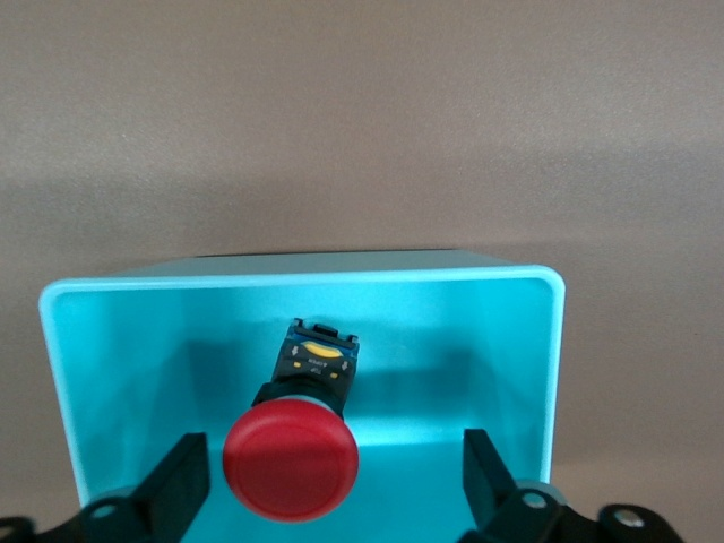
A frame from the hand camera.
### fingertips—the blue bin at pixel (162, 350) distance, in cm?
7.9cm

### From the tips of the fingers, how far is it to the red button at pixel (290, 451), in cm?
4.8cm

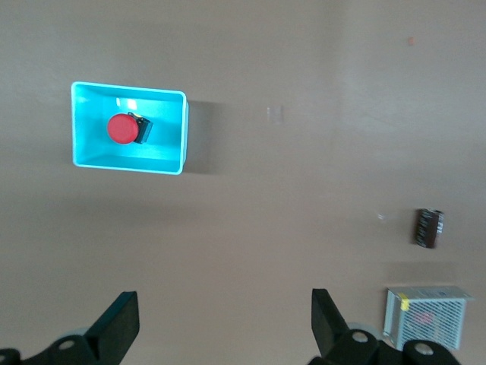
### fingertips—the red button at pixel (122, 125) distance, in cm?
28.9cm

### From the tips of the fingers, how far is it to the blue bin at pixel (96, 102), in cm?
37.6cm

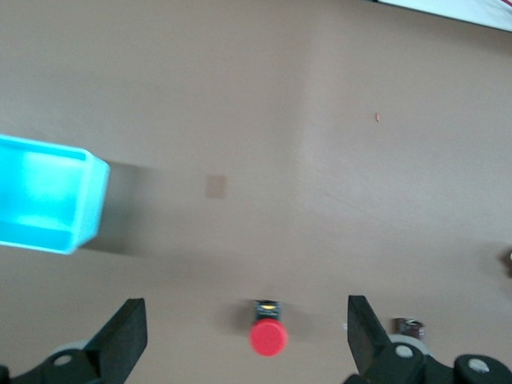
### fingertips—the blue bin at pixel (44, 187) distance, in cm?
36.6cm

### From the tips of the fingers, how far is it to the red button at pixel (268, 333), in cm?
22.2cm

